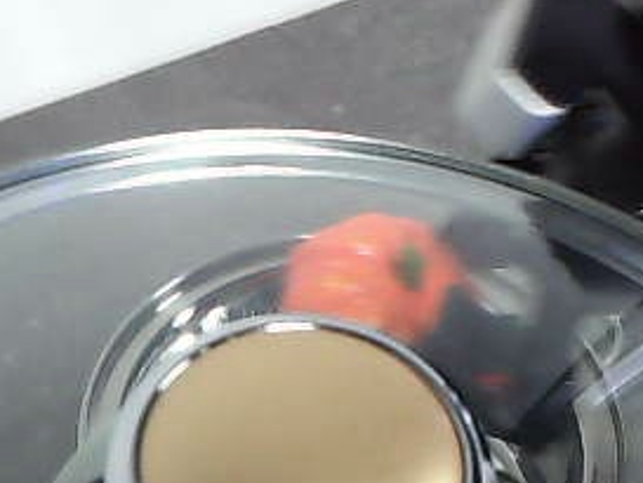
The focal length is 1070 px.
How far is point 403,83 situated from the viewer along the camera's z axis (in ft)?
2.907

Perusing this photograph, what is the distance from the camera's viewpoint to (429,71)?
89.9 cm

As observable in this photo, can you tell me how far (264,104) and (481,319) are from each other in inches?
25.40

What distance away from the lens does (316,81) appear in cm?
88.5

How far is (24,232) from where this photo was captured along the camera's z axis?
8.26 inches

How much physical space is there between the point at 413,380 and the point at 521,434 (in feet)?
0.403

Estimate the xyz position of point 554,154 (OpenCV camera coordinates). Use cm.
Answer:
(6.4, -2.4, 29.8)

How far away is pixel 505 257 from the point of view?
228mm

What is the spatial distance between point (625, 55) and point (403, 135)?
546mm

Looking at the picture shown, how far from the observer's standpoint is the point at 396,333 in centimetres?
22.3

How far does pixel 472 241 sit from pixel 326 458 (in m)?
0.122

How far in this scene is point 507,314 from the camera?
0.229 metres

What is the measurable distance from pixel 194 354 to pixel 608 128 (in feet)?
0.663

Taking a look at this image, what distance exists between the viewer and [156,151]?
21.9cm

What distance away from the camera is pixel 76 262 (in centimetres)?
21.1

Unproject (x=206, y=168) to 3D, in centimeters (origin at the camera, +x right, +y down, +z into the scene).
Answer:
(-2.4, -1.5, 22.0)

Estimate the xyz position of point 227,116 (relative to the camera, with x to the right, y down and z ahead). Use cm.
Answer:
(-7.4, -9.8, 84.4)

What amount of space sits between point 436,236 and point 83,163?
0.075 metres
